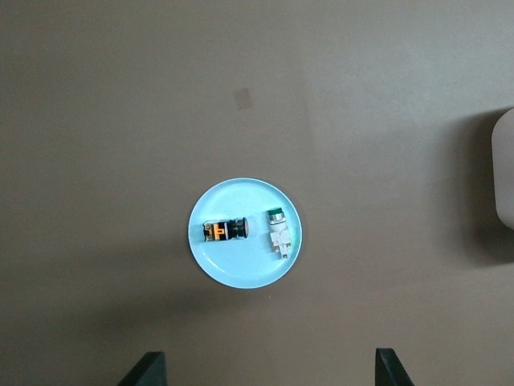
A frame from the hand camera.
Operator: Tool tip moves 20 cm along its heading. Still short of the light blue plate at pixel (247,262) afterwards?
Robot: yes
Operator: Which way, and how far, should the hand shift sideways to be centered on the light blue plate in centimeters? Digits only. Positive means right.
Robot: -7.2
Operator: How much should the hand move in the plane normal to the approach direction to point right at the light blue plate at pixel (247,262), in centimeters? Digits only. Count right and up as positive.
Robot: -7.2, -4.3
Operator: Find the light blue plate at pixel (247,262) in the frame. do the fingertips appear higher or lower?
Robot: lower
